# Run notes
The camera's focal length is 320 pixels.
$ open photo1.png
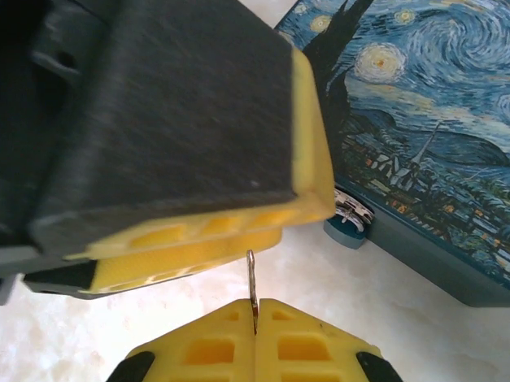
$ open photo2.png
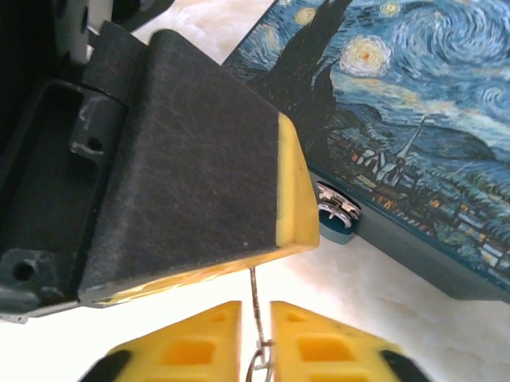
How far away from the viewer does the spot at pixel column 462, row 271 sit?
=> 4.8 in
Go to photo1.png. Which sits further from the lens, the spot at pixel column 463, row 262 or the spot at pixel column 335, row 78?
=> the spot at pixel column 335, row 78
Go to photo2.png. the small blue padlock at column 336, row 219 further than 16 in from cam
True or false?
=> false
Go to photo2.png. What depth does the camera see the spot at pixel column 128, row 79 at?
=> 2.7 in
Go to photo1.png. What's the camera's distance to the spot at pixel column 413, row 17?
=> 6.2 in
